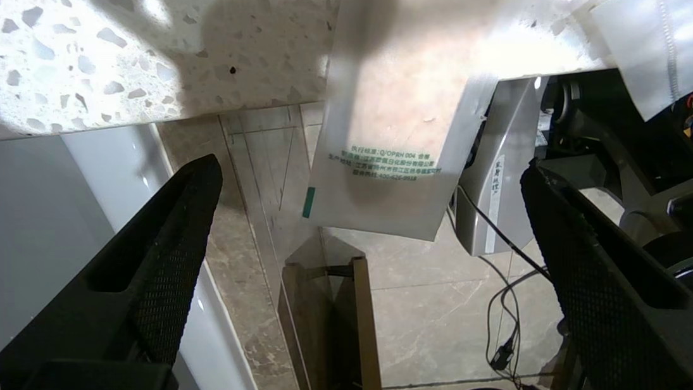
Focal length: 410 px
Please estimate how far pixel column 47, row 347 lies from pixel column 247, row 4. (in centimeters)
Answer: The real-world distance between pixel column 47, row 347 and pixel column 247, row 4 is approximately 7.4 centimeters.
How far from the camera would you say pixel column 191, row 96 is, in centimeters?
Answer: Along the camera's viewing axis, pixel column 191, row 96 is 9.4 centimeters out.
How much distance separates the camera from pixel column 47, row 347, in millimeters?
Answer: Pixel column 47, row 347 sits 71 millimeters from the camera.
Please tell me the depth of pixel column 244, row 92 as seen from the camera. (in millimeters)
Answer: Pixel column 244, row 92 lies at roughly 94 millimeters from the camera.
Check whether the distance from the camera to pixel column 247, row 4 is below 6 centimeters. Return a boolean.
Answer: false
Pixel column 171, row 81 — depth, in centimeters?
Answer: Along the camera's viewing axis, pixel column 171, row 81 is 9.2 centimeters out.
